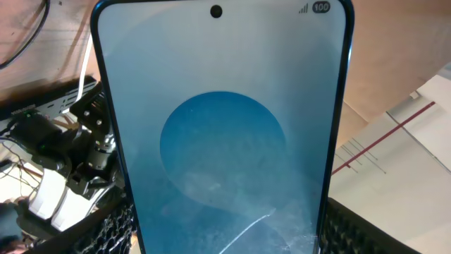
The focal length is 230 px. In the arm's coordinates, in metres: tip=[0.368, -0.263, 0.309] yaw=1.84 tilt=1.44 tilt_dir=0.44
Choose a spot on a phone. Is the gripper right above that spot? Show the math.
Phone: pixel (222, 141)
Where the gripper would land: (224, 208)
Gap right in the picture ≈ 0.024 m
Gap up in the picture ≈ 0.007 m
Picture right, in the arm's axes = (cos(yaw), sin(yaw)) = (cos(1.84), sin(1.84)) = (-0.266, 0.964)
Picture up, in the arm's axes = (-sin(yaw), cos(yaw)) = (-0.964, -0.266)
Move = gap right × picture right + gap up × picture up = 0.024 × (-0.266, 0.964) + 0.007 × (-0.964, -0.266) = (-0.013, 0.021) m
New position = tip + move = (0.368, -0.263) + (-0.013, 0.021) = (0.355, -0.242) m
Length of the move = √((-0.013)² + 0.021²) = 0.025 m
Lined up (within 0.02 m)? 0.025 ≥ 0.02, so no
